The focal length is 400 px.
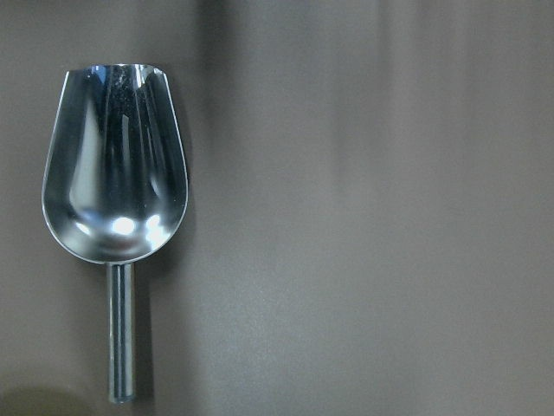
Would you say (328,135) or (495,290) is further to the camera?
(495,290)

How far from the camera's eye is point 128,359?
0.898 feet

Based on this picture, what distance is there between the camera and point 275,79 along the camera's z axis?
1.023 ft

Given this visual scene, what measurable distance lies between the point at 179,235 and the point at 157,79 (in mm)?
119

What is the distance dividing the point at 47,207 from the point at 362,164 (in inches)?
9.16

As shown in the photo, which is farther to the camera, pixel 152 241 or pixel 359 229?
pixel 359 229

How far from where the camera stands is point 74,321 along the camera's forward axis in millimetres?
318

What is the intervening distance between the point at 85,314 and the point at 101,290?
0.076 ft

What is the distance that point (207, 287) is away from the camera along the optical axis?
0.324 m

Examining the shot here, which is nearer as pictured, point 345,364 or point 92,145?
point 92,145

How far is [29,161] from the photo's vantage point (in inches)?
11.95

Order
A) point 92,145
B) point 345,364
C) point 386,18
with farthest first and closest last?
point 345,364 > point 386,18 > point 92,145

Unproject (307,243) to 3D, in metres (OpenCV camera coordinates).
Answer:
(0.024, 0.030, 0.327)

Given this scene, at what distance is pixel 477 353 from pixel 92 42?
404 millimetres

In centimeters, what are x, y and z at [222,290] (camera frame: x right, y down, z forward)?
(-4.5, 6.8, 32.5)

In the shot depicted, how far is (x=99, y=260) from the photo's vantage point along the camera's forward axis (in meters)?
0.270

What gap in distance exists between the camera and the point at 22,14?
29.3 centimetres

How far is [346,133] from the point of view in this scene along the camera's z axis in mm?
320

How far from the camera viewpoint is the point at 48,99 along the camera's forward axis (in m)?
0.300

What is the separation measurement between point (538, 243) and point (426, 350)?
0.436 ft

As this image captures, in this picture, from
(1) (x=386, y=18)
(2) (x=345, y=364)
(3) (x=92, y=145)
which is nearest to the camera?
(3) (x=92, y=145)

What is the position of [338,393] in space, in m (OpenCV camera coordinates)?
(0.051, 0.160, 0.342)

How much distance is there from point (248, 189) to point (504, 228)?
219 mm
